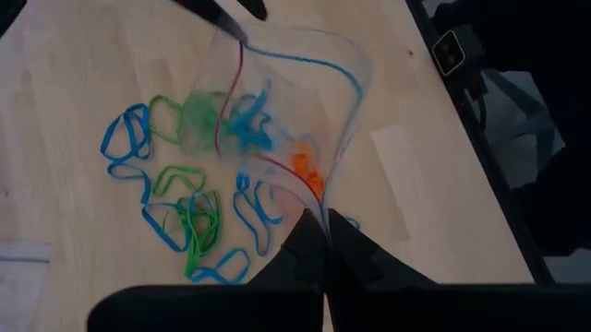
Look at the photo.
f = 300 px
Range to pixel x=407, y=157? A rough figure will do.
0.37 m

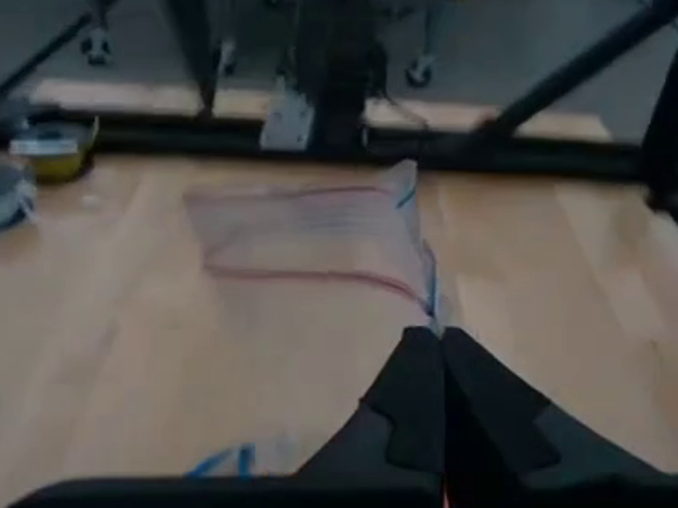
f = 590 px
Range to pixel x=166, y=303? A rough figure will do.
0.47 m

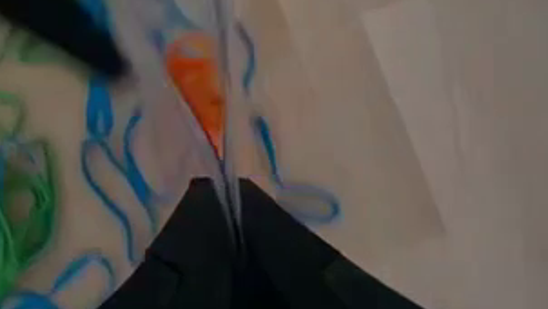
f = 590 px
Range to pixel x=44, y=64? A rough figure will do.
0.33 m

